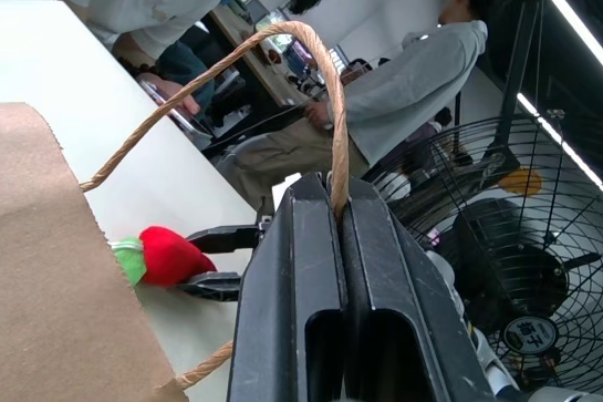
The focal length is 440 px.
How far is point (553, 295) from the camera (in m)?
0.574
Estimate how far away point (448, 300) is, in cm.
6.5
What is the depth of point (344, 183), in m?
0.079
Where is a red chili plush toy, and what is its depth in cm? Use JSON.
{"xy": [155, 258], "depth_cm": 32.7}
